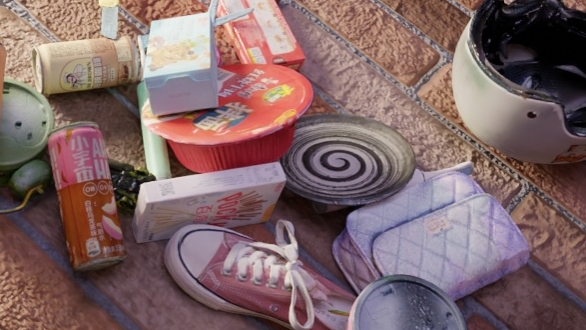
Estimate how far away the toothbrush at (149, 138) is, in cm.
107.7
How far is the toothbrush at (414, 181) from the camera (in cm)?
109.0
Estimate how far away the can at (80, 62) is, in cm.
107.3
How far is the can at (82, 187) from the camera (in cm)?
94.5
